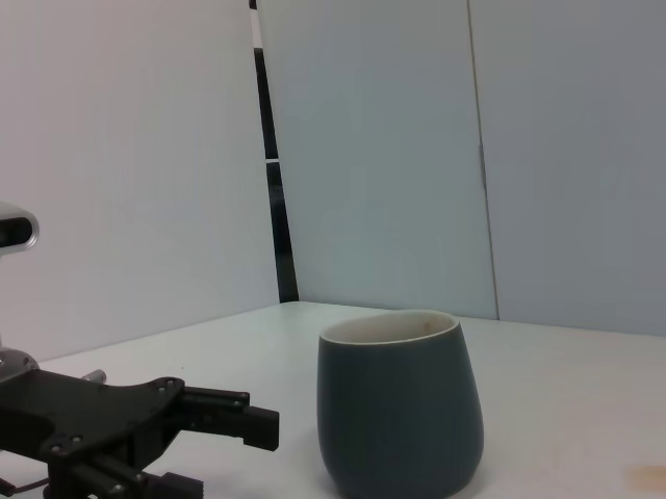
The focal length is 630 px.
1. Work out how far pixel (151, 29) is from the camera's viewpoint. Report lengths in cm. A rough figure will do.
89 cm
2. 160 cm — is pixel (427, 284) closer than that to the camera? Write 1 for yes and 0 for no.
1
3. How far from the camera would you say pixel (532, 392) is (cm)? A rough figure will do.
48 cm
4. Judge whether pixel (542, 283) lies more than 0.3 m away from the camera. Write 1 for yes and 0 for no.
1
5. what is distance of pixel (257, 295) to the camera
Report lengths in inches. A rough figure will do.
39 in
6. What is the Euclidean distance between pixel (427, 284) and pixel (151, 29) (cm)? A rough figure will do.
52 cm
